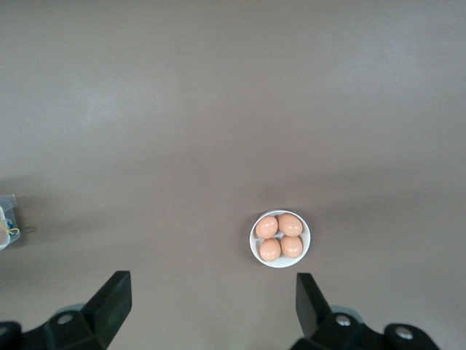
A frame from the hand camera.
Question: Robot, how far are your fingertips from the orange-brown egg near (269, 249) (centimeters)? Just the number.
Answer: 39.9

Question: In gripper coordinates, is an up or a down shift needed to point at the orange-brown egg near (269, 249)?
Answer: down

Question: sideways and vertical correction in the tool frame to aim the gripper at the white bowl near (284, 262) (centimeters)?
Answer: 11.3 right, 15.7 down

